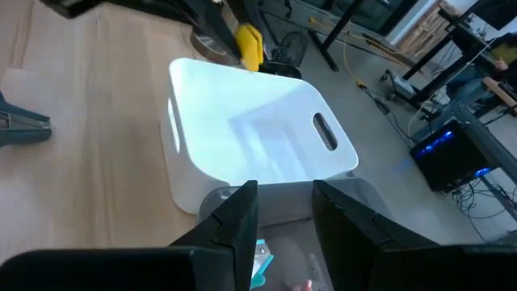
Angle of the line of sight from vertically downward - 49 deg
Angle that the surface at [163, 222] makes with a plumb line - 90 deg
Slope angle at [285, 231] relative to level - 2 deg
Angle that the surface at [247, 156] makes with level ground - 2 deg
